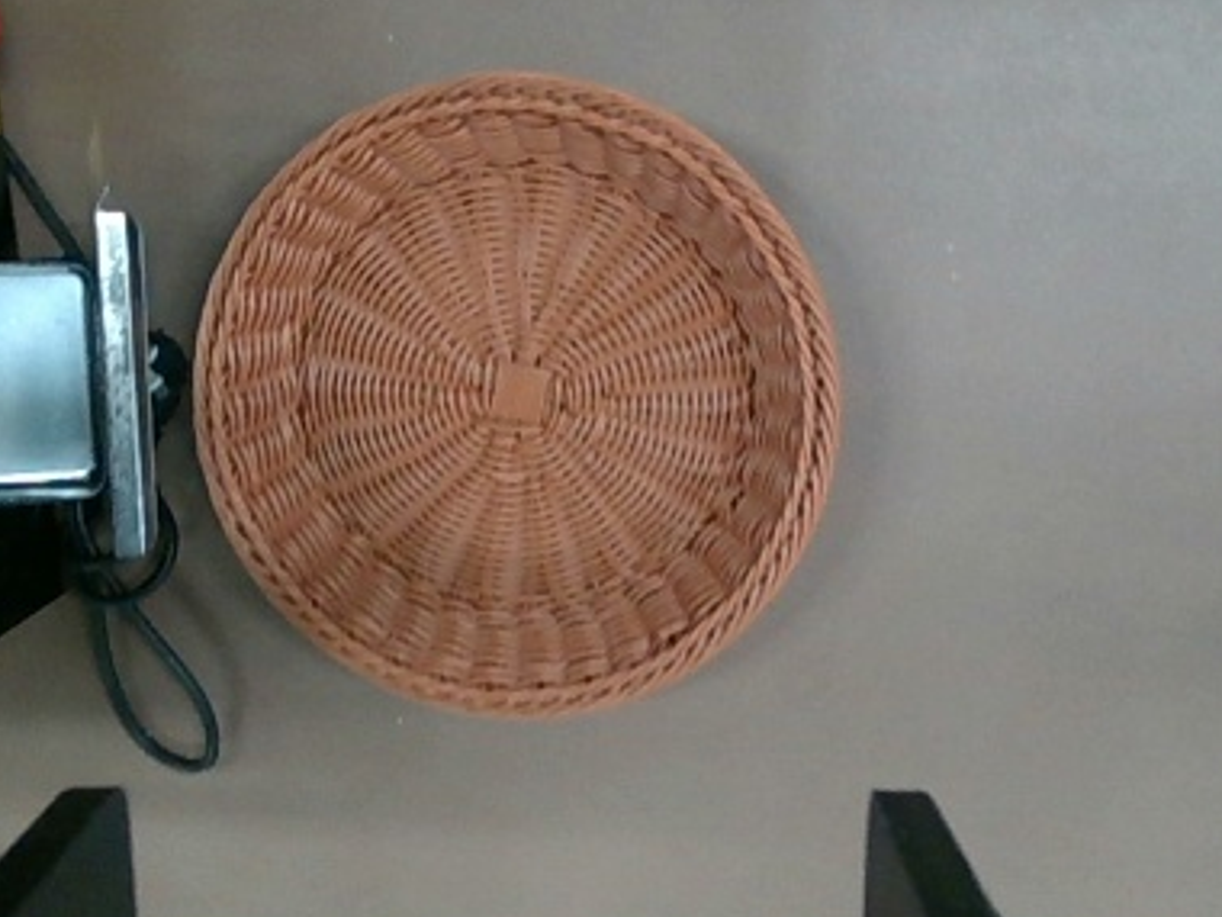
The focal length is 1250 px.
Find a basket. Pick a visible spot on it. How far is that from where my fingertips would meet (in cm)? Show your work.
Where the fingertips would meet: at (511, 809), depth ≈ 16.3 cm
Basket: at (519, 361), depth ≈ 59.2 cm
Ahead = object depth − fingertip depth = 59.2 − 16.3 = 42.9 cm
Right of the fingertips ≈ -2.8 cm
Down from the fingertips ≈ -7.5 cm
Distance = √(ahead² + right² + down²) = √(42.9² + (-2.8)² + (-7.5)²) = 43.6 cm
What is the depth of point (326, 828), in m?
0.660
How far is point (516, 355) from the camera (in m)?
0.592
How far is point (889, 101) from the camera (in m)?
0.584
